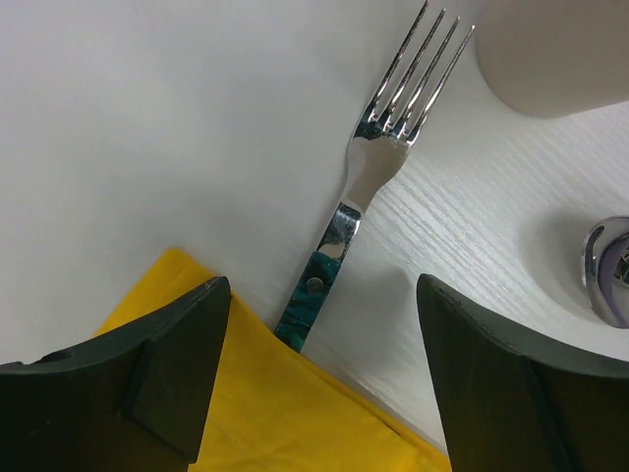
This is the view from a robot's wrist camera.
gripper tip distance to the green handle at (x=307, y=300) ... 0.9cm
